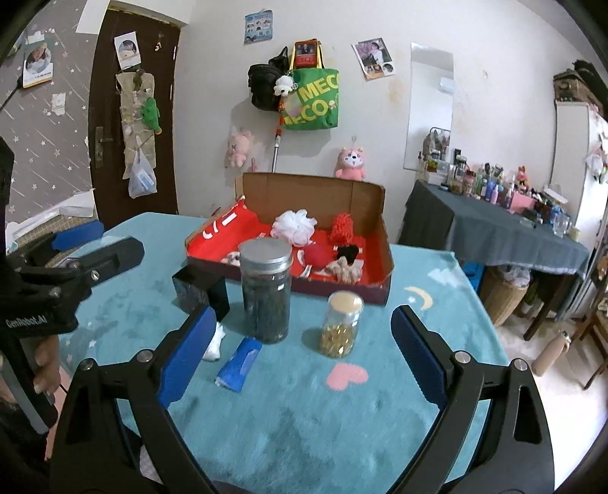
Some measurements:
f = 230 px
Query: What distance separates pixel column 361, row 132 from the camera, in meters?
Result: roughly 1.31 meters
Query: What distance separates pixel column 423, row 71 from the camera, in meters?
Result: roughly 1.02 meters
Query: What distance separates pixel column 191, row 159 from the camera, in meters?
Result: roughly 1.63 meters
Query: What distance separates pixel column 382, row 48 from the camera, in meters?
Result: roughly 1.02 meters
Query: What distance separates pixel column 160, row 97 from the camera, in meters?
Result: roughly 1.29 meters
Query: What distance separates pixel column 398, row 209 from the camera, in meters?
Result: roughly 1.45 meters
